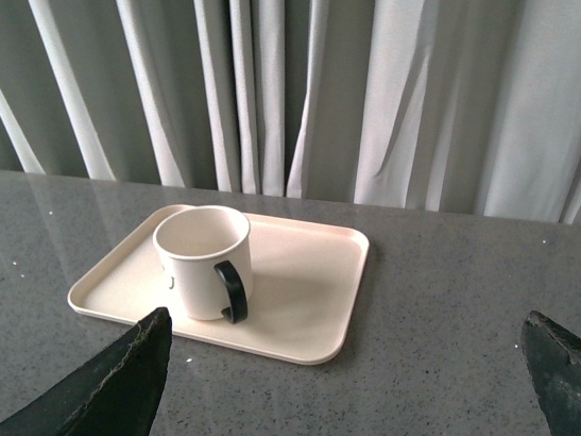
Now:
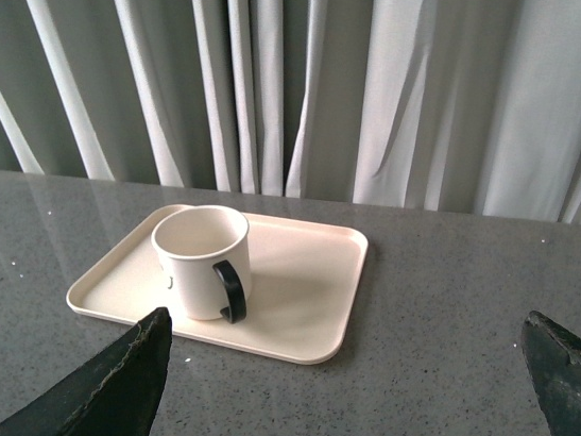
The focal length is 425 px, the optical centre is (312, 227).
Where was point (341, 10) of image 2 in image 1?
[343, 10]
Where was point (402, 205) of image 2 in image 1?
[403, 206]
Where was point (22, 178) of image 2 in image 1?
[23, 177]
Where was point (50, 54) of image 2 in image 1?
[51, 54]
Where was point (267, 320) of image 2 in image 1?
[268, 321]
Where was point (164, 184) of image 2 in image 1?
[165, 184]
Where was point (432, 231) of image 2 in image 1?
[433, 231]
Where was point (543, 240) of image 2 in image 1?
[544, 241]
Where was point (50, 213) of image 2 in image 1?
[51, 213]
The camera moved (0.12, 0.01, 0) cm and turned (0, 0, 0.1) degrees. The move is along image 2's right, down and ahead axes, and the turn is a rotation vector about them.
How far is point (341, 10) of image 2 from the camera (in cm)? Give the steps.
Same point in image 1: (343, 10)
Lens distortion: small
Without the rotation = (343, 10) rotated by (0, 0, -0.1) degrees = (343, 10)
Parallax in x = 343 - 341 = 2 px, too small to triangulate
Depth: about 50.7 cm
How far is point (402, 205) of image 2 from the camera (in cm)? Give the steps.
Same point in image 1: (403, 206)
Lens distortion: small
Without the rotation = (403, 206) rotated by (0, 0, -0.1) degrees = (403, 206)
Parallax in x = 403 - 402 = 1 px, too small to triangulate
Depth: about 62.5 cm
